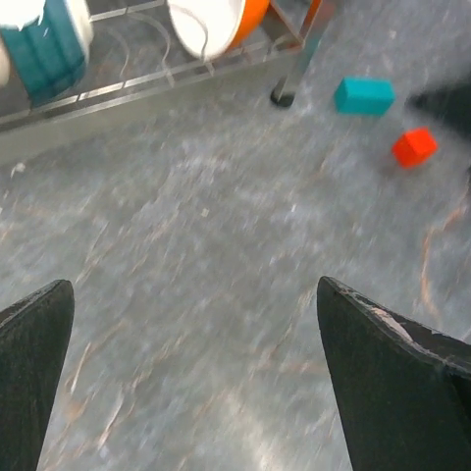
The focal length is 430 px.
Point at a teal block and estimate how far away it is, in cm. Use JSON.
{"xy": [364, 95], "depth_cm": 40.9}
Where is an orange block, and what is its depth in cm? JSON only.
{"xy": [416, 146], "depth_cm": 39.2}
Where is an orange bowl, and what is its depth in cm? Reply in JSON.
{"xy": [214, 24], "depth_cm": 34.7}
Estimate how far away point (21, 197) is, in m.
0.342
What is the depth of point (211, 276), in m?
0.339
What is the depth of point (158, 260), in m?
0.338
